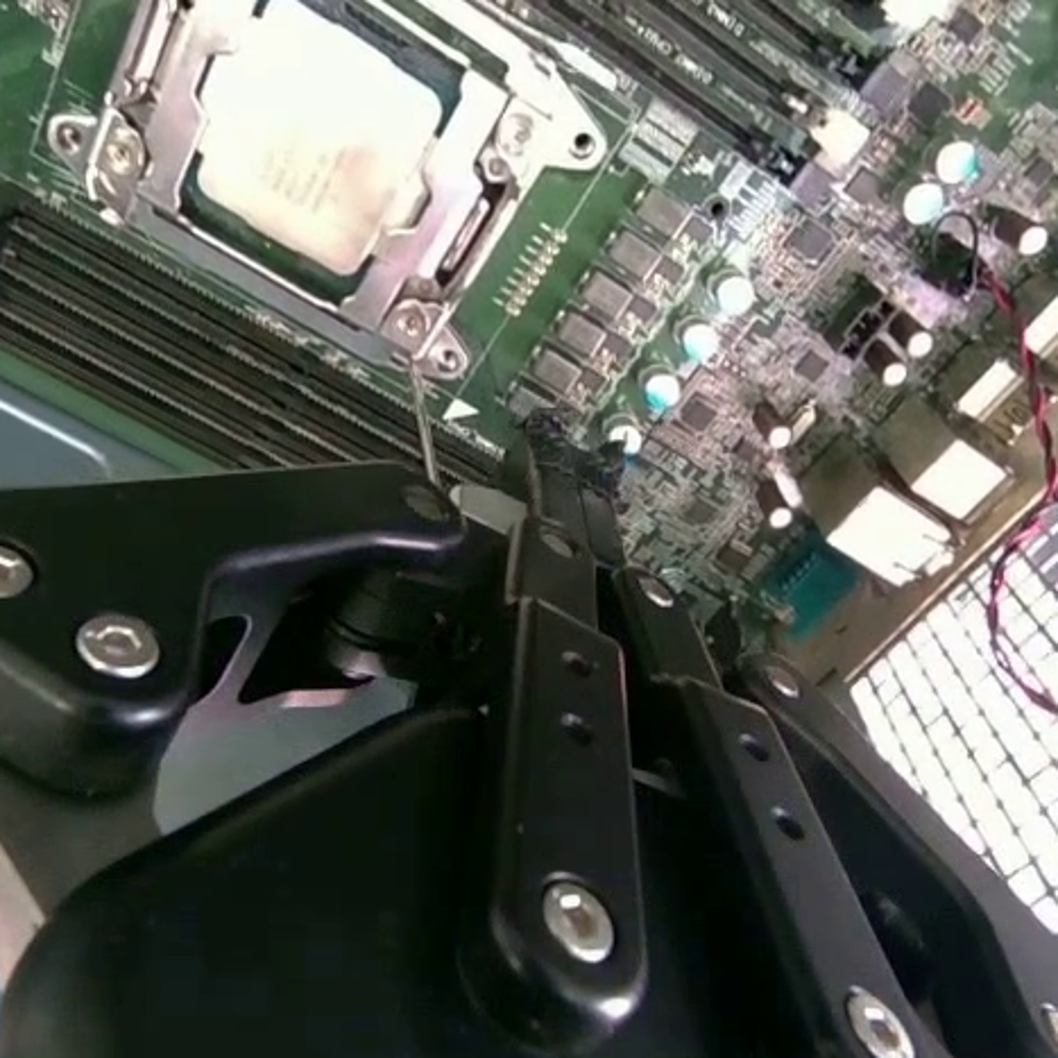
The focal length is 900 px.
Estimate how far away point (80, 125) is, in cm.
18.9
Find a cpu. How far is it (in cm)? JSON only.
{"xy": [313, 123], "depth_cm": 18.0}
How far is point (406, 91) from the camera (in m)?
0.177
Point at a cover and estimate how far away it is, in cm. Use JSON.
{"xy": [442, 250], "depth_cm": 19.4}
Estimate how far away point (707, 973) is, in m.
0.071
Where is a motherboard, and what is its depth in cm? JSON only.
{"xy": [714, 250], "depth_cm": 19.7}
